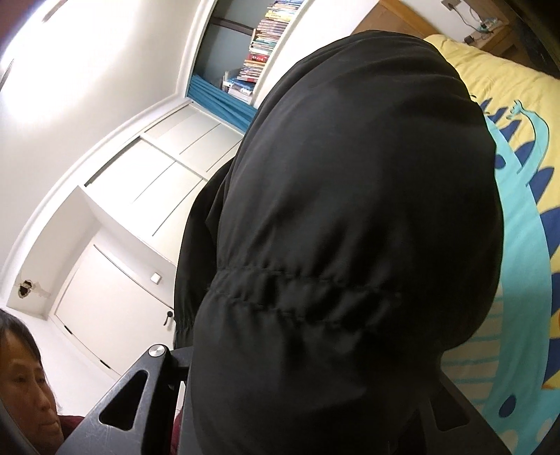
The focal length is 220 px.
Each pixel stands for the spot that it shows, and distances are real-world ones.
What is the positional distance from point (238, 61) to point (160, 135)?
0.986 m

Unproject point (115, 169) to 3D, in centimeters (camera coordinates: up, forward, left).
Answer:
(55.5, 127.7, 136.1)

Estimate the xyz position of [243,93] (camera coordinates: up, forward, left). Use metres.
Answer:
(1.372, 1.677, 0.390)

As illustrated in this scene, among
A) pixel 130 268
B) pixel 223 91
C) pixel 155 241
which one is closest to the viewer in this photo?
pixel 155 241

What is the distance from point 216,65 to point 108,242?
1935 millimetres

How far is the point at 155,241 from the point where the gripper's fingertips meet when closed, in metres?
1.360

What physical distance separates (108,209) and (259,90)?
1606mm

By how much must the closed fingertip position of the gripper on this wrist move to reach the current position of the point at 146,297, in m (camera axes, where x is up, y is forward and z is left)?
(-0.435, 1.300, 1.108)

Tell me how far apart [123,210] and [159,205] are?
28.4cm

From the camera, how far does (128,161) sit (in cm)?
134.9

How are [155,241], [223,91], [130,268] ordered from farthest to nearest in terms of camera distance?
[223,91] > [130,268] > [155,241]

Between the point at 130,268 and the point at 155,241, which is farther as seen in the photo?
the point at 130,268

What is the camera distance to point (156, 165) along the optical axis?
1440 mm

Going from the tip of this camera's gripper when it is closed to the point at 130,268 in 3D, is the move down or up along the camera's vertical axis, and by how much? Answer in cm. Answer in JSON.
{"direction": "down", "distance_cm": 20.4}

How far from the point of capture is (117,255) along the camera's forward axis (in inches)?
54.68

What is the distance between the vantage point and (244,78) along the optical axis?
1.561 metres

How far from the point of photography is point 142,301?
4.606 feet

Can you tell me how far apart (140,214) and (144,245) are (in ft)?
0.750

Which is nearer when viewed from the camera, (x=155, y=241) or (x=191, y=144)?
(x=155, y=241)

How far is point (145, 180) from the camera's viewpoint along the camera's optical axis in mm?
1354

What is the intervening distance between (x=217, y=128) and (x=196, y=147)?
34.2cm

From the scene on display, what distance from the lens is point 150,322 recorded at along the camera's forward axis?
1372 mm

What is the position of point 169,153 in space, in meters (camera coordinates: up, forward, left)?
(0.706, 1.503, 0.950)

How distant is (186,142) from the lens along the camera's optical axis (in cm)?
159.8

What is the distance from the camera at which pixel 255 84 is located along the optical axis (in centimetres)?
158.1
